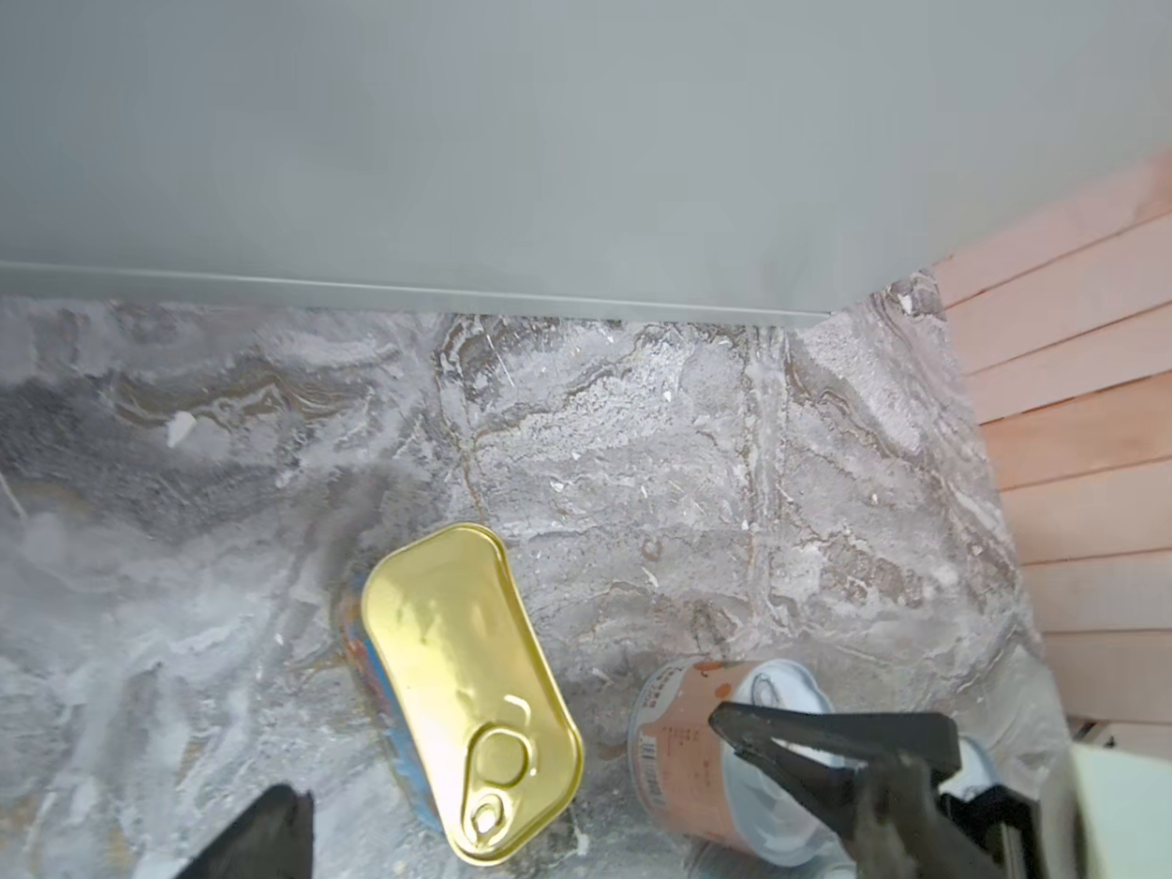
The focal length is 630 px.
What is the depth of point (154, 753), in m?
0.20
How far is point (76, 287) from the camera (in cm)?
20.9
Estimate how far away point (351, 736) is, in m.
0.23
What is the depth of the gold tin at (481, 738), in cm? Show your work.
Actual size ≈ 10.1 cm
Endpoints: (404, 546), (524, 844)
Size in pixels = √((524 − 404)² + (844 − 546)²) = 321 px
Depth = focal length × actual size ÷ size in pixels = 630 × 10.1 ÷ 321 = 19.8 cm
